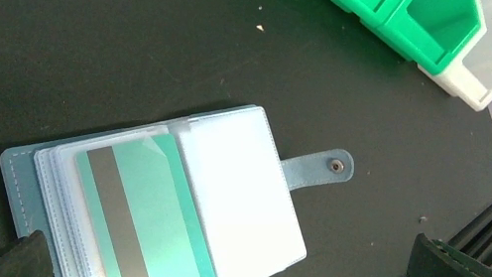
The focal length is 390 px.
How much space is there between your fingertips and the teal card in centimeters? 9.7
